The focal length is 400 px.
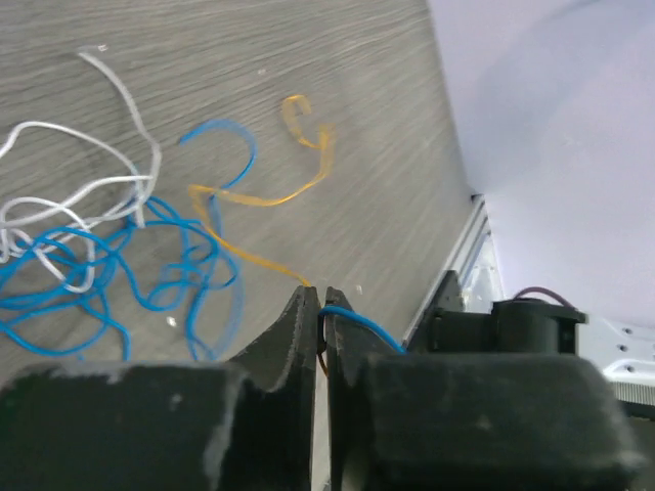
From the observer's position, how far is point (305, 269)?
0.981 ft

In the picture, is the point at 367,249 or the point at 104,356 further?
the point at 367,249

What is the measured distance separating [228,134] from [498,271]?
641 mm

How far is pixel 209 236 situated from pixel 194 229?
0.010 meters

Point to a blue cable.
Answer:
[61,297]

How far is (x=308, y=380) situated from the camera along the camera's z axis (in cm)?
7.2

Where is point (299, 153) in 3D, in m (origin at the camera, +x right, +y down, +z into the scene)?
(-0.022, -0.070, 0.298)

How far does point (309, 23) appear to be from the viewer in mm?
314

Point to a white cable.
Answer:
(125, 94)

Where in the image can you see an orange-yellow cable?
(261,199)

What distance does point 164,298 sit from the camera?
206 millimetres

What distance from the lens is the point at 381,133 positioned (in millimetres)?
404

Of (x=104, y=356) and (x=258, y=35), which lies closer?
(x=104, y=356)

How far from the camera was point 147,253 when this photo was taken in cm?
19.9

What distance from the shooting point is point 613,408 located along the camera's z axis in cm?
3.3

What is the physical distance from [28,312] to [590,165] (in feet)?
2.202

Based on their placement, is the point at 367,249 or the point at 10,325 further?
the point at 367,249

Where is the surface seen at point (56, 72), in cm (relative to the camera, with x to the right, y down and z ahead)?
(-11.6, -7.5, 16.9)

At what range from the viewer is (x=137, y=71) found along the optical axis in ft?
0.651

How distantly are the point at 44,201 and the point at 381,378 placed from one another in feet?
0.594
